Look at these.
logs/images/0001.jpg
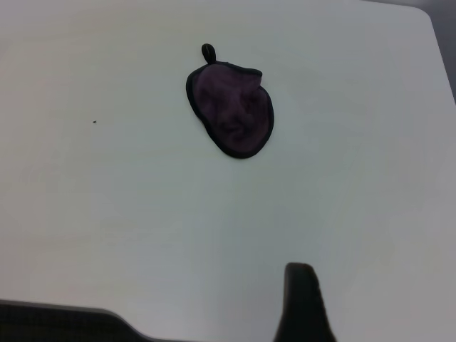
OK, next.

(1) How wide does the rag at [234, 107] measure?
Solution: 0.145 m
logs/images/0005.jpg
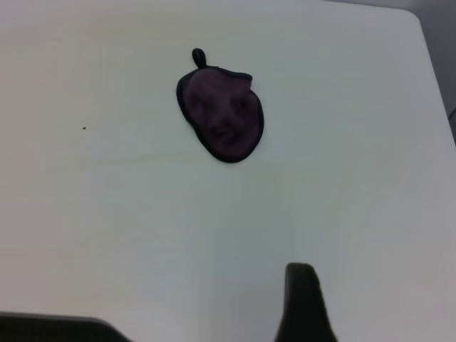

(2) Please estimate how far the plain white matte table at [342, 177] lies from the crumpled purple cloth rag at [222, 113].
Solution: 0.181 m
